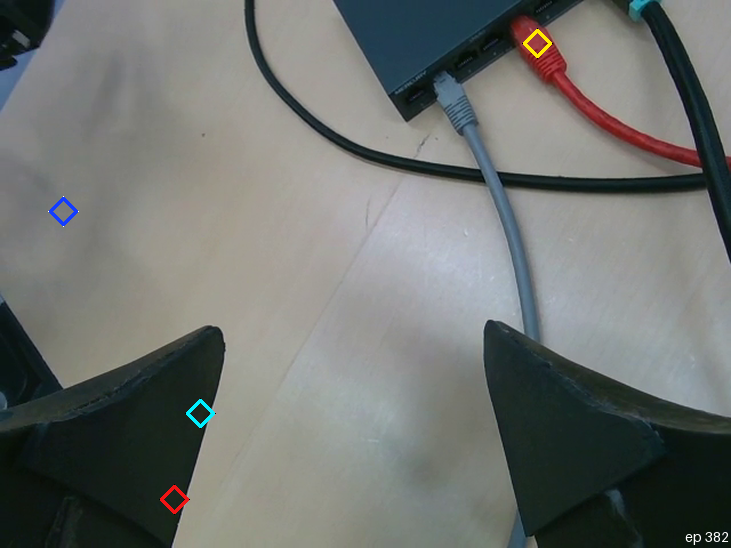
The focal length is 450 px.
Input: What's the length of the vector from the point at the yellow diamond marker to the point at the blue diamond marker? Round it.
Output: 0.39m
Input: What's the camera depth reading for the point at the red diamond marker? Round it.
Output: 0.11m
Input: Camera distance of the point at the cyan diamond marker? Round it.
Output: 0.13m
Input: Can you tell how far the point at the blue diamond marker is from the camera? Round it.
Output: 0.38m
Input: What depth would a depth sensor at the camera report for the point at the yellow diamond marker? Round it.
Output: 0.21m
